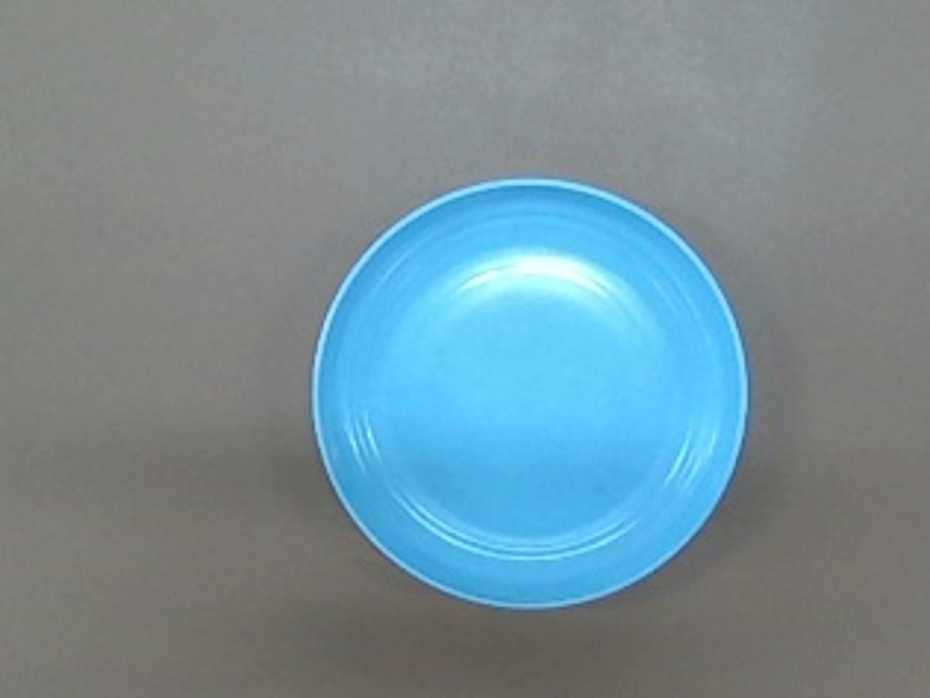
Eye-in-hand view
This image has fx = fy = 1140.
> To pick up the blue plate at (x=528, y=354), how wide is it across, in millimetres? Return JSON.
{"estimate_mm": 197}
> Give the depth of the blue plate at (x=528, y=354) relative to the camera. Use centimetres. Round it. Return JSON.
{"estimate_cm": 53}
